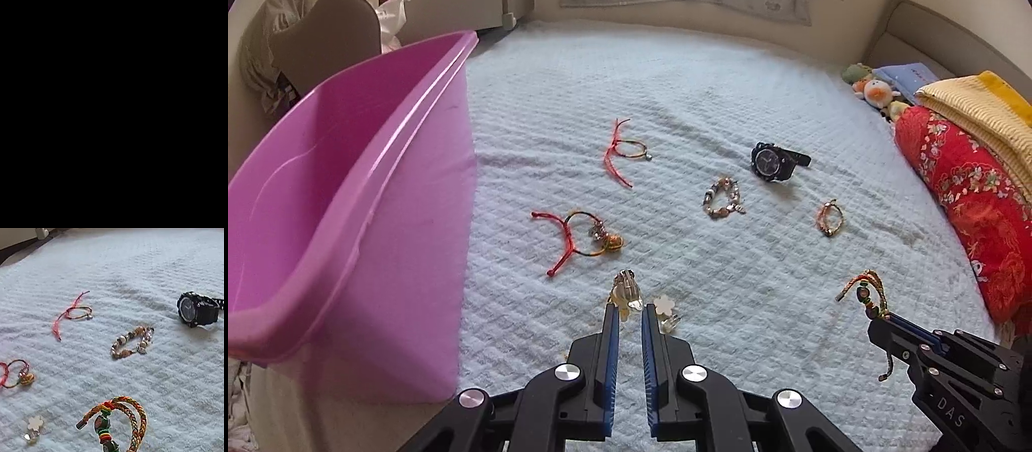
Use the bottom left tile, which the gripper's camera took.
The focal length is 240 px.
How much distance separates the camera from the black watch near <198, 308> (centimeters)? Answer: around 34.3 cm
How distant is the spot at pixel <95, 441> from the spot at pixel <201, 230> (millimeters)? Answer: around 994 mm
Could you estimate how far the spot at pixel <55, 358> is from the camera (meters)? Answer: around 0.355 m
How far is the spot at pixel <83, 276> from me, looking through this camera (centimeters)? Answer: around 60.7 cm
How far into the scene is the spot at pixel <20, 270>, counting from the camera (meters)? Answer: around 0.821 m
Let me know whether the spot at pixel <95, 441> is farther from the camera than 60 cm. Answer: no
